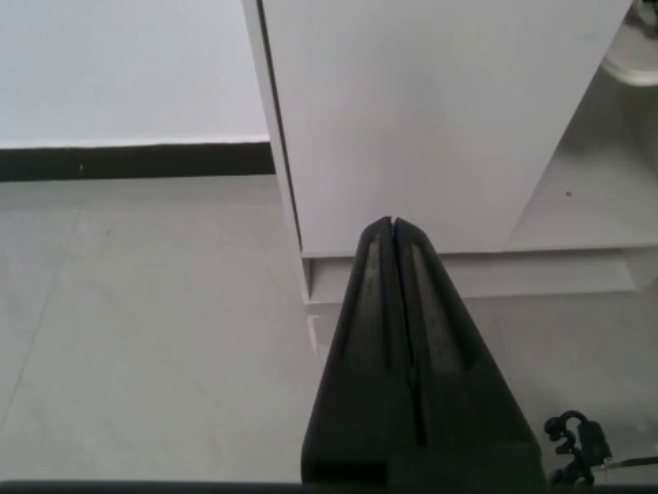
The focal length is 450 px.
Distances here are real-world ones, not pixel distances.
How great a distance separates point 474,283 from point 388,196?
0.256 metres

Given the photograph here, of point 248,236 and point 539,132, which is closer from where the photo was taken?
point 539,132

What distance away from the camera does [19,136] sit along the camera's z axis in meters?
0.663

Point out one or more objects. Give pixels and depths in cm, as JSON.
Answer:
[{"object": "slippers", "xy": [643, 58], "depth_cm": 33.7}]

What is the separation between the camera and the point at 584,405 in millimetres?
522

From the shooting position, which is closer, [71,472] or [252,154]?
[71,472]

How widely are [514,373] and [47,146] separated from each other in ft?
2.380

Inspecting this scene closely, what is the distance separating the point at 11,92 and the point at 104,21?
0.182 meters

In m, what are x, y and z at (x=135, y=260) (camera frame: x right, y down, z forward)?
(-0.274, 0.019, 0.645)

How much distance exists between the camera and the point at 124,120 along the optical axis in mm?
644

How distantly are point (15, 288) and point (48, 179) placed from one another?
187mm

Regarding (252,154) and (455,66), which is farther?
(252,154)

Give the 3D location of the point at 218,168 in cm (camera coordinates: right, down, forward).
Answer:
(-17.3, -12.2, 71.0)

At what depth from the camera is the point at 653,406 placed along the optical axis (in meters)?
0.519

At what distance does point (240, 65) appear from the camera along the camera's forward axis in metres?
0.576

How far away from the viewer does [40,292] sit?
2.034ft

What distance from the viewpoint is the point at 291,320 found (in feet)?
1.942

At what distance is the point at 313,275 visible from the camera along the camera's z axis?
61.1cm
